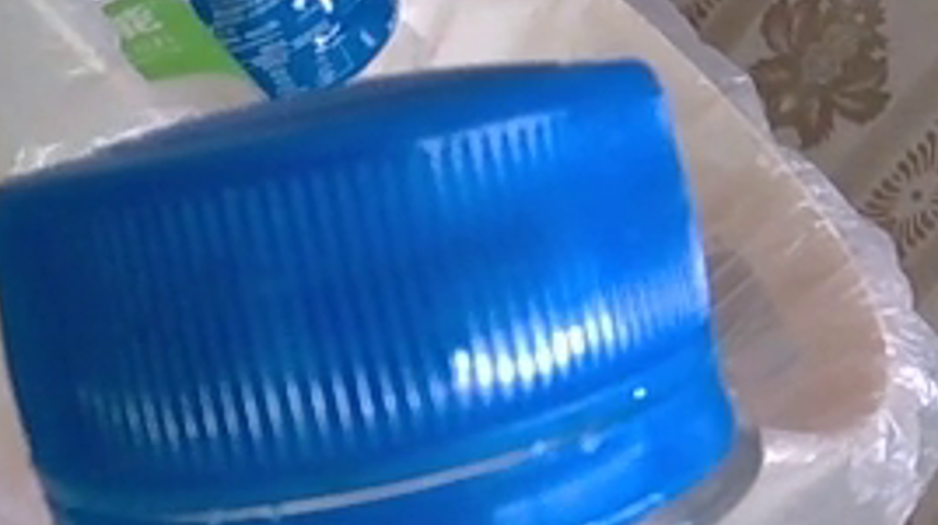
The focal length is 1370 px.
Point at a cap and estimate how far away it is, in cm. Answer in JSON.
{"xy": [355, 337], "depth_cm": 6.5}
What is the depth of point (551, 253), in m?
0.07
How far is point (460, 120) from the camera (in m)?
0.07
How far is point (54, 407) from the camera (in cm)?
7.0
